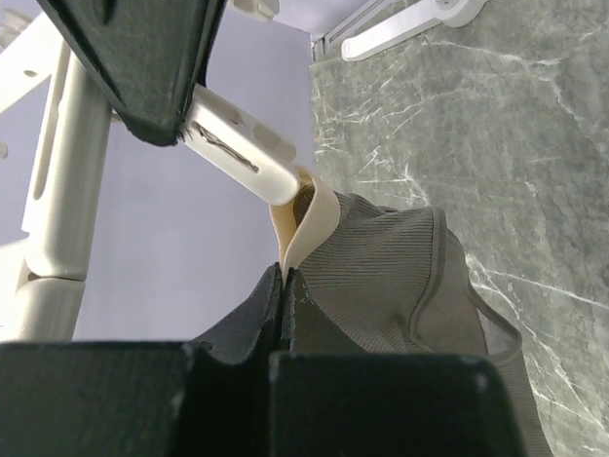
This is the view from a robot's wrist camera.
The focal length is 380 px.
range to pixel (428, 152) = 0.49 meters
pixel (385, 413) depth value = 0.03 meters
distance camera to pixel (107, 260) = 0.48 meters
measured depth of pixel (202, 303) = 0.54 meters
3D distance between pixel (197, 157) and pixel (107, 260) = 0.19 meters
